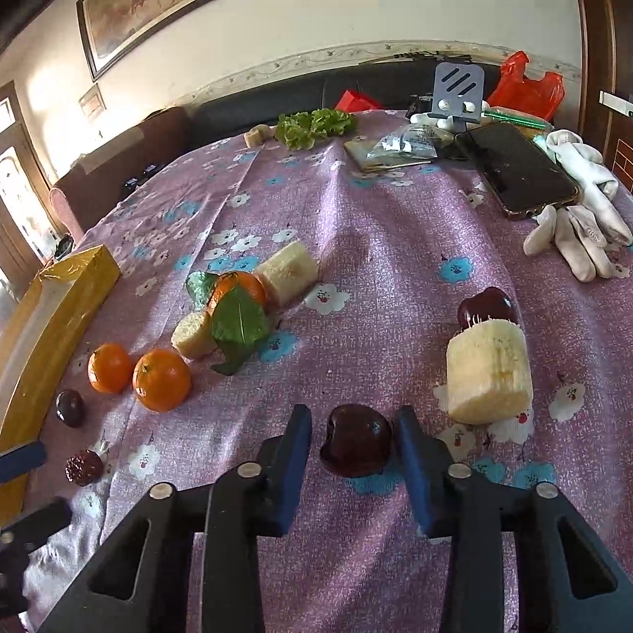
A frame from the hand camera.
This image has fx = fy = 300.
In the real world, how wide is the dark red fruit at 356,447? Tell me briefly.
2.6 cm, roughly.
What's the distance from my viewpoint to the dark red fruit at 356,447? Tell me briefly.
The camera is 10.5 cm from the dark red fruit at 356,447.
